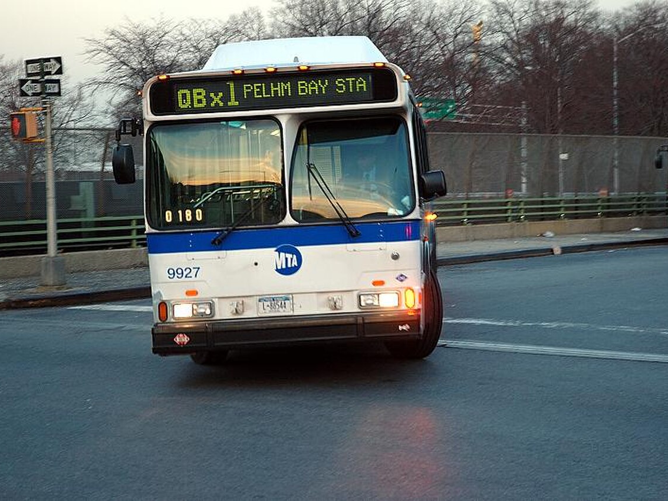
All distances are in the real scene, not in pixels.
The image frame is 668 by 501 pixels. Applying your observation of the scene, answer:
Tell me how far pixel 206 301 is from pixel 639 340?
475 cm

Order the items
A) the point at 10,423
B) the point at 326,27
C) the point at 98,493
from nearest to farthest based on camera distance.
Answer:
1. the point at 98,493
2. the point at 10,423
3. the point at 326,27

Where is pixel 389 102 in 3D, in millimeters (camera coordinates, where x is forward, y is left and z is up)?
(8433, -456, 1220)

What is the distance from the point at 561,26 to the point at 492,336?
1391 inches

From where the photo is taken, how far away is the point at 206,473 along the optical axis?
5920 millimetres

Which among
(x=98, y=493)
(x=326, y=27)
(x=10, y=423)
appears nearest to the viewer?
(x=98, y=493)

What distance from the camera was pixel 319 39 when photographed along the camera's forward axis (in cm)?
1003

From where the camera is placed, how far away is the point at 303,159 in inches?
335

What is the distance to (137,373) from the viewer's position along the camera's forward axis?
9.41 m

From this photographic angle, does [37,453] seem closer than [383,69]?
Yes

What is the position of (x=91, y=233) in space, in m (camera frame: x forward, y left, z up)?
(20.80, 4.91, 0.35)

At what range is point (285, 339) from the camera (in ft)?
27.4

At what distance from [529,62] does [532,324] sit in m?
33.7

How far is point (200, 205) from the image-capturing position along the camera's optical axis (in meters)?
8.47

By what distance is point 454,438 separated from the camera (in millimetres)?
6589

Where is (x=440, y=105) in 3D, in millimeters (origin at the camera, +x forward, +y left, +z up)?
(35395, -3688, 5003)

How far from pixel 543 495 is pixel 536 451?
3.05 ft

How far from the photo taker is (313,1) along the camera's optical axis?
117 feet

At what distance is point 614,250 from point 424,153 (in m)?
16.9

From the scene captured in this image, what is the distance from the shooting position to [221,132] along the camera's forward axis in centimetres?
847

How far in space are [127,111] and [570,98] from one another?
19.9 meters

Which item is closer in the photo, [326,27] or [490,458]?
[490,458]

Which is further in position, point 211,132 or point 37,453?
point 211,132
